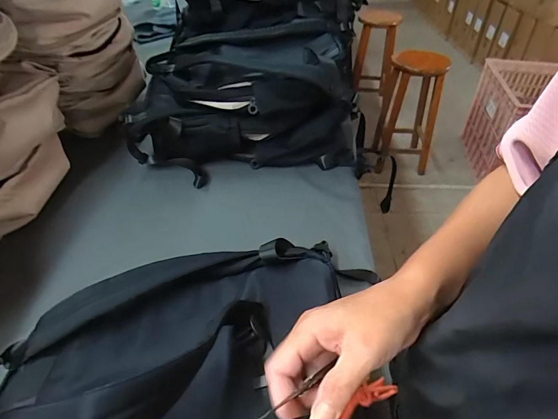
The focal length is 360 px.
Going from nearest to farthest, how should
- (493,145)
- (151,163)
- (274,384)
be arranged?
(274,384)
(151,163)
(493,145)

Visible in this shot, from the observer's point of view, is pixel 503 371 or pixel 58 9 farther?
pixel 58 9

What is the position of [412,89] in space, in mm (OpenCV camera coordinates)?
(786, -708, 2138)

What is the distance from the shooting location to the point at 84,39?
0.73 m

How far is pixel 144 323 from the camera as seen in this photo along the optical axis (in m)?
0.41

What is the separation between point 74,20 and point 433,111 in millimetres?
1736

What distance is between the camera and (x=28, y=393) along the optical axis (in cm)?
35.4

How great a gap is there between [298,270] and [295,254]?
0.075 feet

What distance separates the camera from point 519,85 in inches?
83.27

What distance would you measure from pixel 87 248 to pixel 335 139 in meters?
0.49

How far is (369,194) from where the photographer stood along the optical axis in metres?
1.93

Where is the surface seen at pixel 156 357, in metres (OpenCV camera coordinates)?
(-0.129, 0.156, 0.383)

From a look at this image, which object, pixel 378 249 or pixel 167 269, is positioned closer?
pixel 167 269

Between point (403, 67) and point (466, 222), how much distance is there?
1.68m

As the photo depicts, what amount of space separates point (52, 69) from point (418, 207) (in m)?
1.72

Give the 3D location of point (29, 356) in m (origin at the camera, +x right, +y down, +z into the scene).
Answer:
(-0.256, 0.151, 0.373)

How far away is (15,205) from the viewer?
1.920 ft

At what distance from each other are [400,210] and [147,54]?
1.40 meters

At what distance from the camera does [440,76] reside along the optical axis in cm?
179.5

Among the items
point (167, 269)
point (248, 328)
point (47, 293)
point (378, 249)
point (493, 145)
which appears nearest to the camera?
point (248, 328)

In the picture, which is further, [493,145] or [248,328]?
[493,145]

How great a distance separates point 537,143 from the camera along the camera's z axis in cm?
26.6

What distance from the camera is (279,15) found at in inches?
33.78
